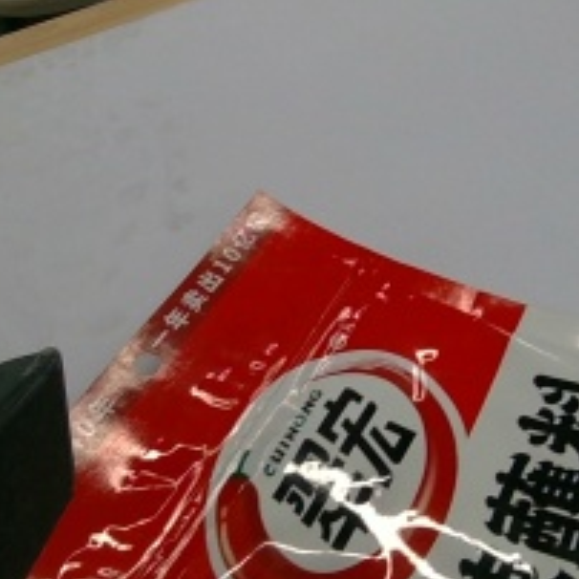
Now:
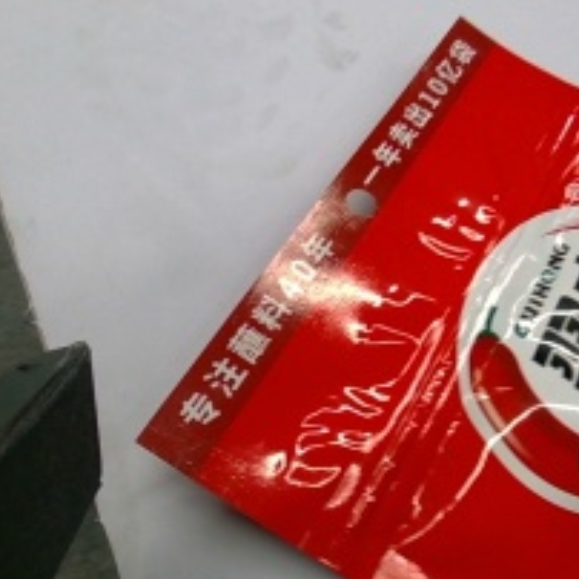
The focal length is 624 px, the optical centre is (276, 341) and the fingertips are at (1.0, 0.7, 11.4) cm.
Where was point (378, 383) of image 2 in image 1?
[133, 524]
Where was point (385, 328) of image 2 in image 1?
[149, 474]
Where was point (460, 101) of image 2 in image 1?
[249, 266]
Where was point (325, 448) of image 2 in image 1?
out of view
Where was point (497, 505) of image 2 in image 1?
out of view
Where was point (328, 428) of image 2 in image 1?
[85, 566]
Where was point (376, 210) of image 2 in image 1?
[158, 370]
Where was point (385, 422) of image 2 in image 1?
[135, 559]
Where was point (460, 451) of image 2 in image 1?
out of view
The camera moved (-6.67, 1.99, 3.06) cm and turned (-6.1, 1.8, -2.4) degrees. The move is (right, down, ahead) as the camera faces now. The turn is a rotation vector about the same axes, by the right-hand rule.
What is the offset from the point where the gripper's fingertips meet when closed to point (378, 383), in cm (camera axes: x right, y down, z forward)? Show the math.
Match in image 1: (133, 524)
Lens distortion: small
With the camera's turn undone = (133, 524) rotated by (6.1, -1.8, 2.4) degrees = (110, 449)
Parallax in x = 110 − 378 = -268 px
Pixels from centre = 110 − 276 = -166 px
Depth = (focal length × move right − pixels from centre × move ahead) / parallax = (624 × (-6.67) − (-166) × 3.06) / (-268) = (-4162.08 − (-507.96)) / (-268) = -3654.12 / (-268) = 13.6 cm
Right of the camera = (x − centre x) × depth / focal length = (378 − 276) × 13.6 / 624 = 2.2 cm
Down from the camera = (y − centre y) × depth / focal length = (383 − 341) × 13.6 / 624 = 0.9 cm
From the fingertips = (right, down, depth) − fingertips = (2.2, 0.9, 13.6) − (1.0, 0.7, 11.4) = (1.2, 0.2, 2.2) cm
Between the fingers? no
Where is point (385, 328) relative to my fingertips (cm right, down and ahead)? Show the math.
Match in image 1: (149, 474)
Lens distortion: small
With the camera's turn undone = (149, 474) rotated by (6.1, -1.8, 2.4) degrees = (127, 401)
Parallax in x = 127 − 385 = -258 px
Pixels from centre = 127 − 276 = -149 px
Depth = (focal length × move right − pixels from centre × move ahead) / parallax = (624 × (-6.67) − (-149) × 3.06) / (-258) = (-4162.08 − (-455.94)) / (-258) = -3706.14 / (-258) = 14.4 cm
Right of the camera = (x − centre x) × depth / focal length = (385 − 276) × 14.4 / 624 = 2.5 cm
Down from the camera = (y − centre y) × depth / focal length = (328 − 341) × 14.4 / 624 = -0.3 cm
From the fingertips = (right, down, depth) − fingertips = (2.5, -0.3, 14.4) − (1.0, 0.7, 11.4) = (1.5, -1.0, 3.0) cm
Between the fingers? no
